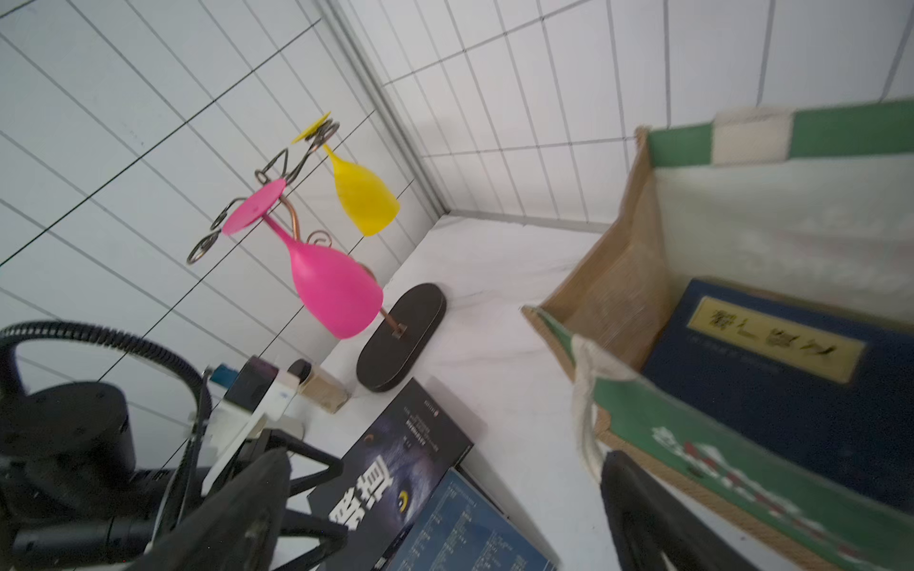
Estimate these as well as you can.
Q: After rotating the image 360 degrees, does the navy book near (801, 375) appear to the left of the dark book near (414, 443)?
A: No.
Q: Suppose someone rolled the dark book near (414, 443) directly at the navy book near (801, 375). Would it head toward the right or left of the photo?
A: Right.
